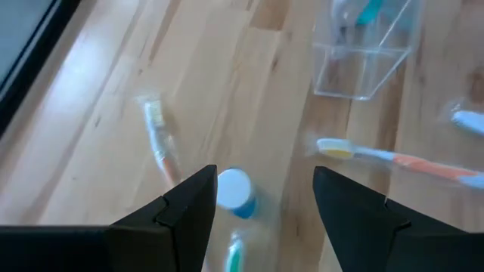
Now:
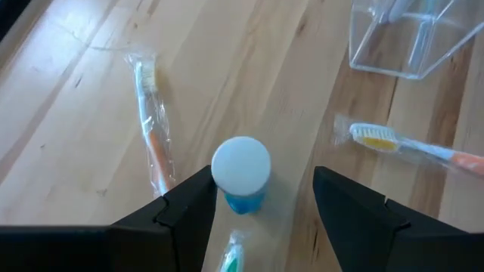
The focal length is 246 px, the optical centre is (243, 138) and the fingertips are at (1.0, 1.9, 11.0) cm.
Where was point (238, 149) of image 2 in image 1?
[229, 178]
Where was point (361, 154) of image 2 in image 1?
[326, 162]
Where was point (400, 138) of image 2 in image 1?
[354, 147]
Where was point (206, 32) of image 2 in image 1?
[199, 71]
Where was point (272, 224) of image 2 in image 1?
[264, 223]
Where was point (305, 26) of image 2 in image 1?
[277, 62]
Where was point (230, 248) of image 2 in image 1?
[233, 243]
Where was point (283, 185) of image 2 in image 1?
[269, 193]
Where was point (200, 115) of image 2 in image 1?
[201, 141]
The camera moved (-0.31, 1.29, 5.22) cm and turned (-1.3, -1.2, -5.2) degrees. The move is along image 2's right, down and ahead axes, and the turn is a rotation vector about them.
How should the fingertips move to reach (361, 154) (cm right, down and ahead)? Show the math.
Same point in image 1: (326, 162)
Lens distortion: small
Without the rotation = (326, 162) rotated by (1.3, 1.2, 5.2) degrees = (329, 164)
Shift in x = 329 - 361 = -32 px
Pixels from centre = 329 - 243 = 86 px
Depth = (focal length · move right - pixels from centre · move ahead) / shift = (246 · (-0.31) - 86 · 5.22) / (-32) = (-76.26 - 448.92) / (-32) = -525.18 / (-32) = 16.4 cm
Right of the camera = (x - centre x) · depth / focal length = (361 - 243) · 16.4 / 246 = 7.9 cm
Down from the camera = (y - centre y) · depth / focal length = (154 - 138) · 16.4 / 246 = 1.1 cm
From the fingertips = (right, down, depth) - fingertips = (7.9, 1.1, 16.4) - (1.0, 1.9, 11.0) = (6.9, -0.8, 5.4) cm
If I closed now, would that point be between the fingertips? no
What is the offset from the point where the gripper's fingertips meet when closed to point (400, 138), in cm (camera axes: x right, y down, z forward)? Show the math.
Same point in image 1: (354, 147)
Lens distortion: small
Without the rotation = (354, 147) rotated by (1.3, 1.2, 5.2) degrees = (359, 152)
Shift in x = 359 - 400 = -41 px
Pixels from centre = 359 - 243 = 116 px
Depth = (focal length · move right - pixels from centre · move ahead) / shift = (246 · (-0.31) - 116 · 5.22) / (-41) = (-76.26 - 605.52) / (-41) = -681.78 / (-41) = 16.6 cm
Right of the camera = (x - centre x) · depth / focal length = (400 - 243) · 16.6 / 246 = 10.6 cm
Down from the camera = (y - centre y) · depth / focal length = (138 - 138) · 16.6 / 246 = 0.0 cm
From the fingertips = (right, down, depth) - fingertips = (10.6, 0.0, 16.6) - (1.0, 1.9, 11.0) = (9.6, -1.9, 5.6) cm
If I closed now, would that point be between the fingertips? no
